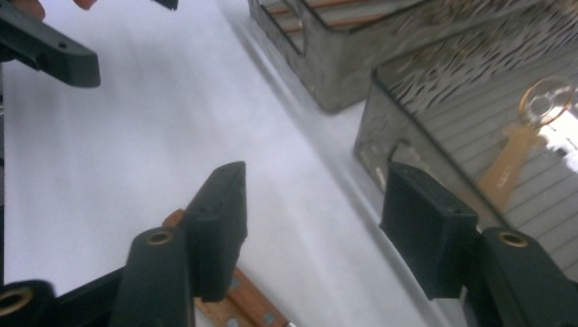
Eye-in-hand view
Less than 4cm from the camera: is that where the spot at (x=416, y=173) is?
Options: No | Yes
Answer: No
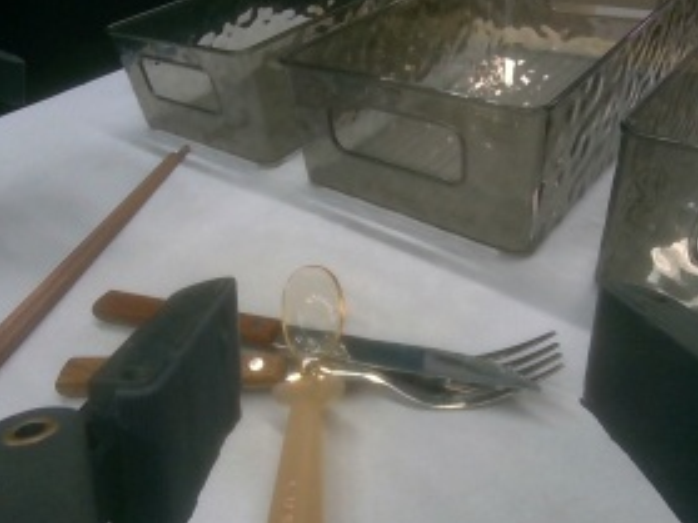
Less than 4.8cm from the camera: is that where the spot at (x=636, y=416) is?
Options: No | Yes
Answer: No
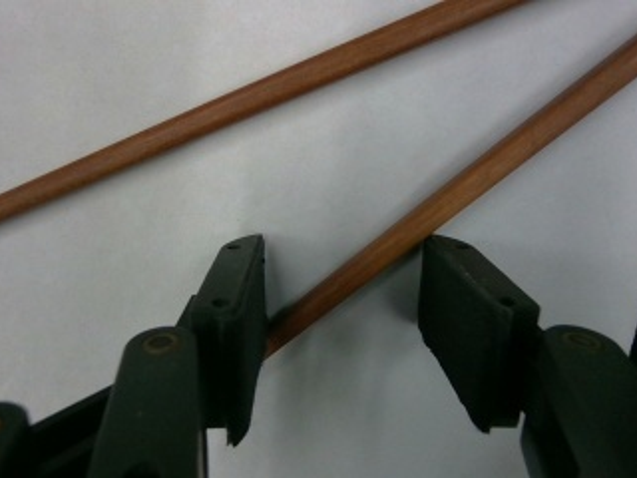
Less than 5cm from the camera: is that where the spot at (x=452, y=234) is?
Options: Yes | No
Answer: No
